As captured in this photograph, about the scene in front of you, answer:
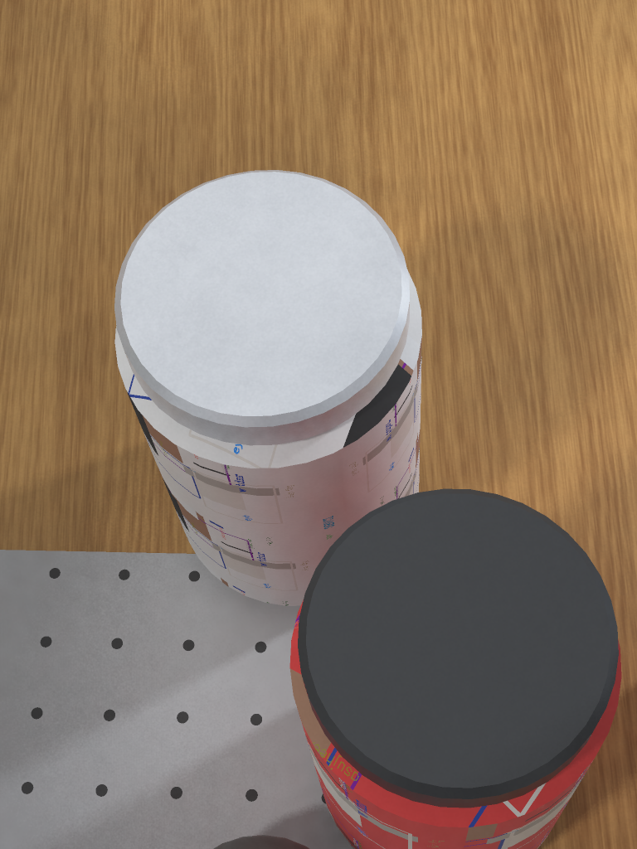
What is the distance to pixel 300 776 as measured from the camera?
1.456 feet

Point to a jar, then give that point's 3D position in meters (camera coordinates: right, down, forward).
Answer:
(272, 370), at (-0.011, -0.013, 0.345)

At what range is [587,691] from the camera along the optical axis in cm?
30.4

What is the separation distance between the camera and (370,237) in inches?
14.16

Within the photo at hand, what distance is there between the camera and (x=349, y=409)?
1.143 ft

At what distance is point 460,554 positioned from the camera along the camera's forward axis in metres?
0.319

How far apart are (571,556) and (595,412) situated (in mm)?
183

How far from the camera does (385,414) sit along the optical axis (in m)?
0.360

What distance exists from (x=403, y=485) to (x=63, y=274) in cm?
18.1

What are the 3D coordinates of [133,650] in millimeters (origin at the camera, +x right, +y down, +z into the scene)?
(-62, 75, 465)

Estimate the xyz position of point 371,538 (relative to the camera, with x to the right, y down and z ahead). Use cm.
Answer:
(1.2, 2.6, 32.2)

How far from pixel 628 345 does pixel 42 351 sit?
0.215 m

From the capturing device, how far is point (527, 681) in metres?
0.306

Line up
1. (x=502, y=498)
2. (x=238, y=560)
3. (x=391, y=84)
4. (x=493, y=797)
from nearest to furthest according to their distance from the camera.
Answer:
(x=493, y=797) < (x=502, y=498) < (x=238, y=560) < (x=391, y=84)

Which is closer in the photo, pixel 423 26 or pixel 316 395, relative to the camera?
pixel 316 395

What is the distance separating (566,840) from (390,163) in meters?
0.260

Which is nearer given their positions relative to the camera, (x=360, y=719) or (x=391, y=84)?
(x=360, y=719)

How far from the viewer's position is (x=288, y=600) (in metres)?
0.456
